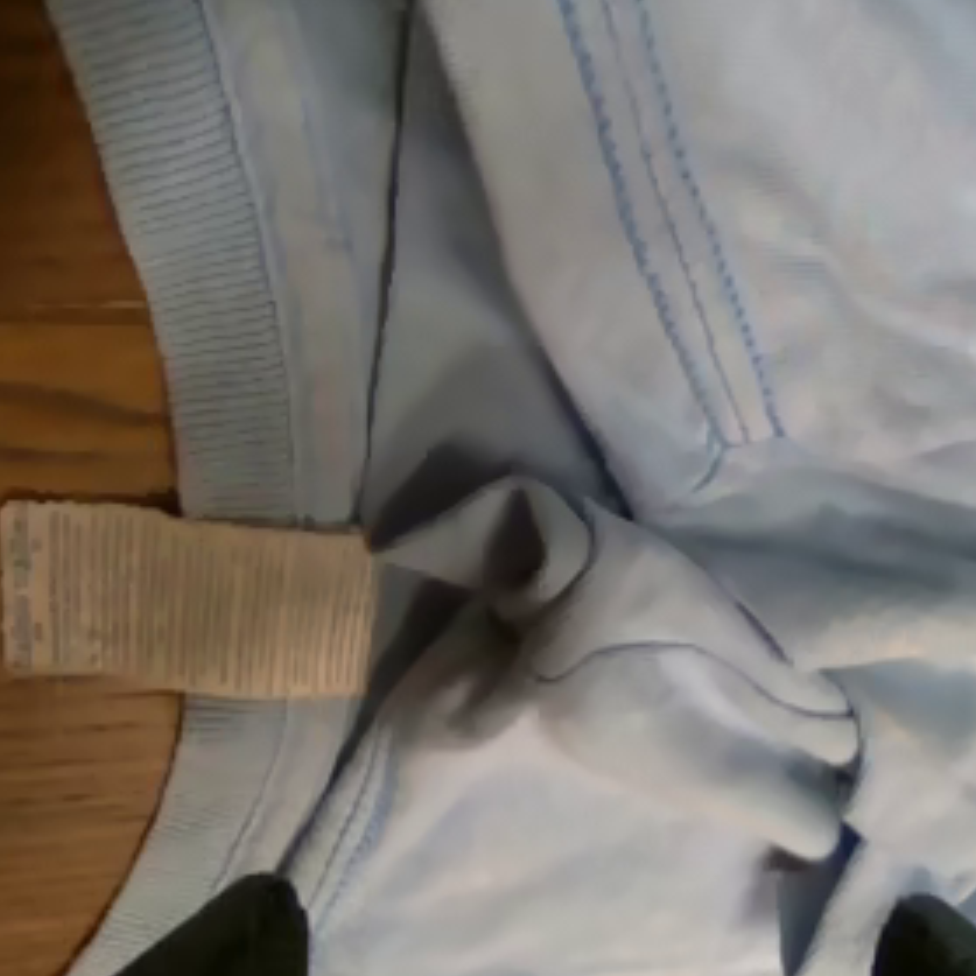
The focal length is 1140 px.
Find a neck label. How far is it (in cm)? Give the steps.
Pixel: (176, 596)
Edges: (0, 581), (372, 626)
Size in pixels = √((372 − 0)² + (626 − 581)²) = 375 px
Physical size ≈ 4.9 cm
Depth = focal length × physical size / size in pixels = 1140 × 4.9 / 375 = 14.9 cm
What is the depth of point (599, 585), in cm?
14.6
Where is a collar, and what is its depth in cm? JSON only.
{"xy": [232, 253], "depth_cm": 13.4}
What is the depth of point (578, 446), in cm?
15.9
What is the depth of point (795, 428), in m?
0.17
